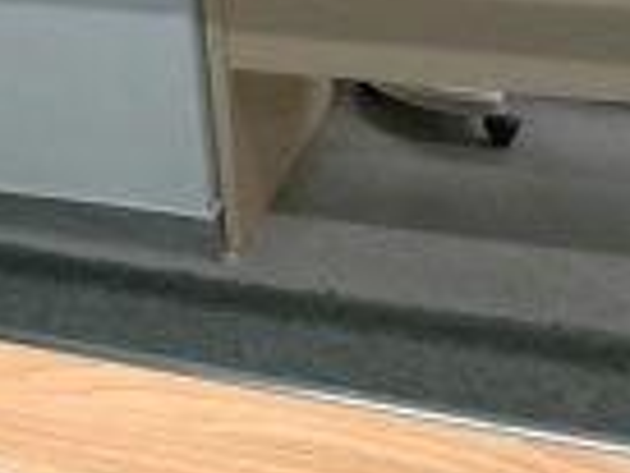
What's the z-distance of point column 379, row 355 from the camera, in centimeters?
It's 142.5 cm away.
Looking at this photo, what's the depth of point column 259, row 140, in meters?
Somewhere near 1.651 m.
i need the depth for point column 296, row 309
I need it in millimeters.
Its depth is about 1525 mm.
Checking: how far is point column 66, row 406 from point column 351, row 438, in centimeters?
Approximately 13.0 cm.
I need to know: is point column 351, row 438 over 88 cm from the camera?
nope
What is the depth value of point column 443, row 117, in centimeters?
Roughly 204.5 cm.
